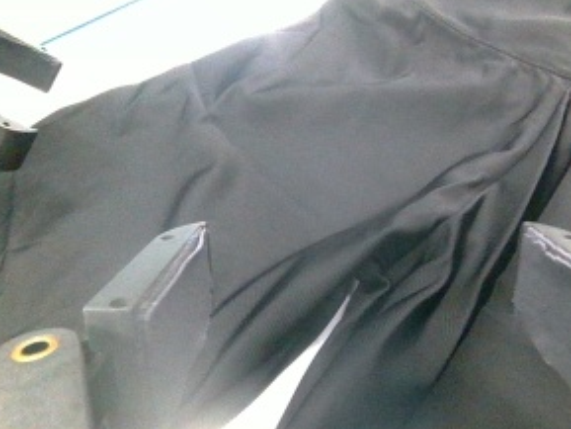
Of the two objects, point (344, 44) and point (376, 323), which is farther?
point (344, 44)

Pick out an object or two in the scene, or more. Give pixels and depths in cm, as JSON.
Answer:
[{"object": "shorts", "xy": [350, 133], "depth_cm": 22.0}]

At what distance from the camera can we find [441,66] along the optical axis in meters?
0.245

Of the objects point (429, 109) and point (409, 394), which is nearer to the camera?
point (409, 394)

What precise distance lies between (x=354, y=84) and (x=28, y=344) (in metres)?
0.217

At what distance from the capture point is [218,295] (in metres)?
0.173

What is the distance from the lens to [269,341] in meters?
0.158

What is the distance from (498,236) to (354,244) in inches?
2.31

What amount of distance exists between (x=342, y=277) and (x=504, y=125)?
119mm

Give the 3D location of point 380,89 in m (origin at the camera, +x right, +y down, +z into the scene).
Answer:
(0.054, -0.070, 0.239)

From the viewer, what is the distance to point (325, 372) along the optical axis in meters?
0.147

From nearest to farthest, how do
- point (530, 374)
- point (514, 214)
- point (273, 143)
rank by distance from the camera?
point (530, 374) < point (514, 214) < point (273, 143)

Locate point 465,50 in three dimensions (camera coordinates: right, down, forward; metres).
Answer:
(0.109, -0.099, 0.251)

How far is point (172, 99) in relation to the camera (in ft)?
0.846

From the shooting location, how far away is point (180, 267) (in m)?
0.082

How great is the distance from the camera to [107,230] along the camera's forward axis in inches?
7.94

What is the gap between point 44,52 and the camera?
0.231 meters

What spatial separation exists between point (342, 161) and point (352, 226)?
0.040m
